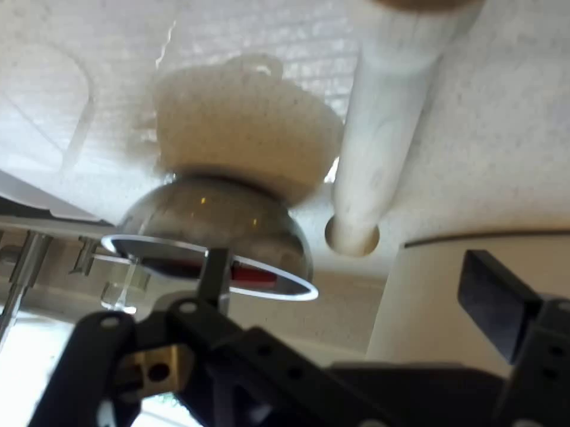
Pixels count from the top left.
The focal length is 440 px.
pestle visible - yes
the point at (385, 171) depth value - 11 inches
